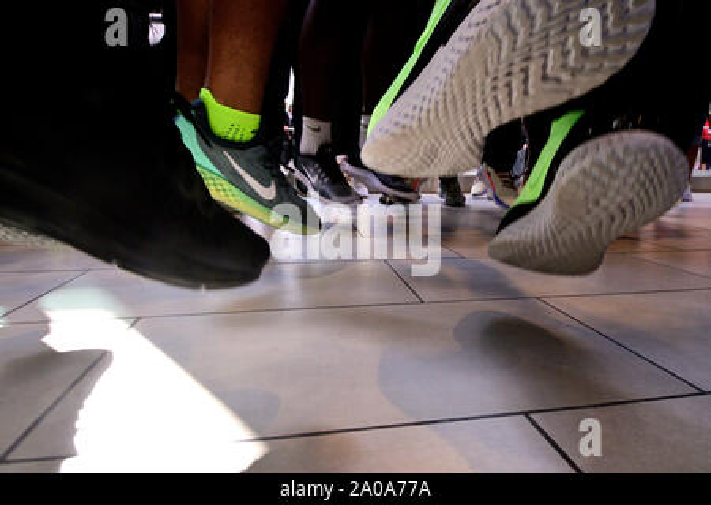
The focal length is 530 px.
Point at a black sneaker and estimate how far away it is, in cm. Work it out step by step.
Pixel: (379, 180)
Opposite edges: (342, 161), (417, 199)
Size in the image = √((417 − 342)² + (199 − 161)²) = 84 px
Physical size ≈ 23.3 cm
Distance = focal length × physical size ÷ size in the image = 530 × 23.3 ÷ 84 = 147.0 cm
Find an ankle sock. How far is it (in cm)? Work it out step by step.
Pixel: (229, 120)
Opposite edges: (201, 98), (255, 136)
Size in the image = √((255 − 201)² + (136 − 98)²) = 66 px
Physical size ≈ 9.5 cm
Distance = focal length × physical size ÷ size in the image = 530 × 9.5 ÷ 66 = 76.3 cm
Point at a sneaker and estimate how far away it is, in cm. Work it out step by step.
Pixel: (245, 175)
Opposite edges: (176, 117), (316, 232)
Size in the image = √((316 − 176)² + (232 − 117)²) = 181 px
Physical size ≈ 26.6 cm
Distance = focal length × physical size ÷ size in the image = 530 × 26.6 ÷ 181 = 77.9 cm
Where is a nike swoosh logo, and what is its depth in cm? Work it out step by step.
Pixel: (253, 182)
Opposite edges: (223, 153), (275, 198)
Size in the image = √((275 − 223)² + (198 − 153)²) = 69 px
Physical size ≈ 10.0 cm
Distance = focal length × physical size ÷ size in the image = 530 × 10.0 ÷ 69 = 76.8 cm
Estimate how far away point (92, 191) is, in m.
0.41
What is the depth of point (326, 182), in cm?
128.1
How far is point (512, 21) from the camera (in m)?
0.40
